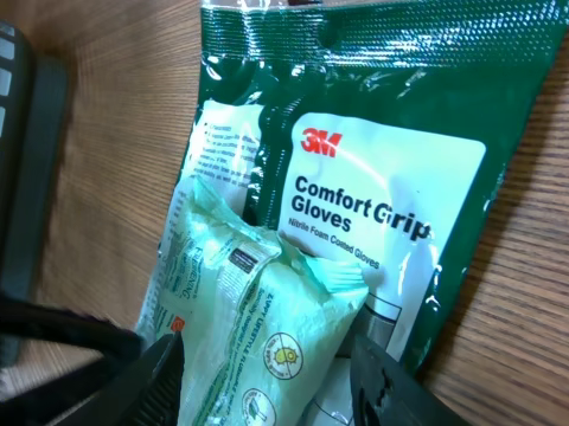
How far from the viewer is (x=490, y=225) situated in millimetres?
105

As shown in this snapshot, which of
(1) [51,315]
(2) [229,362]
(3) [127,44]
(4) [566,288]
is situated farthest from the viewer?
(3) [127,44]

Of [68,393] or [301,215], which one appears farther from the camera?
[68,393]

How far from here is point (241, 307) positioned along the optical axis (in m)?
0.118

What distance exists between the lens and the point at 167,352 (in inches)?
3.15

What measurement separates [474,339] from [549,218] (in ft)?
0.119

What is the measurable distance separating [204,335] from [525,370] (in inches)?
3.66

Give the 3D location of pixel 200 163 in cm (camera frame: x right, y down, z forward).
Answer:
(-3.7, -2.2, 17.0)

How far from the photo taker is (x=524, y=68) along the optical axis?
9.5 centimetres

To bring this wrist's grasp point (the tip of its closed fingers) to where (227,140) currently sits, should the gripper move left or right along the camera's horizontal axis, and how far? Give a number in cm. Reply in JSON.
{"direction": "left", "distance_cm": 2.0}

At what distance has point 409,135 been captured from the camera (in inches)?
4.25

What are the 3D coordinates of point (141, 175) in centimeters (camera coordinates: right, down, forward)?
(-8.9, -2.3, 23.4)

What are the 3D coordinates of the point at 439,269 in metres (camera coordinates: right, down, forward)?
(0.040, 0.015, 0.101)

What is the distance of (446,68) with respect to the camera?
0.349 feet

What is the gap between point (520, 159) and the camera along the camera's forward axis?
10.2 centimetres

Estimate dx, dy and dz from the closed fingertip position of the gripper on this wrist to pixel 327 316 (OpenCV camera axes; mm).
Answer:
(16, -7, 9)

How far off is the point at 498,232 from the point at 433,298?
0.025m

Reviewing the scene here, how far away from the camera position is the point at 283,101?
0.466 feet

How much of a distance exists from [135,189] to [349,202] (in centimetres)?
16.8

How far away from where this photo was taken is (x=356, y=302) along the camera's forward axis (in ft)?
0.343

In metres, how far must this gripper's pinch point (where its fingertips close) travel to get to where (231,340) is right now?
0.028

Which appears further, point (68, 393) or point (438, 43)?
point (68, 393)

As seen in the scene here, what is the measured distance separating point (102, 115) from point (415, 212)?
26.1 centimetres

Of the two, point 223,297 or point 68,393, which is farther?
point 68,393

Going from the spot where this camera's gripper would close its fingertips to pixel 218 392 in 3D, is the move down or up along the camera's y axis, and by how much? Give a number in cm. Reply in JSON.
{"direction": "down", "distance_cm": 2.3}

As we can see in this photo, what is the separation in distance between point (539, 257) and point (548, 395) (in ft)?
0.107

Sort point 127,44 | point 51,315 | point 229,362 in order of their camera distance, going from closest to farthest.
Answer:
point 229,362, point 51,315, point 127,44
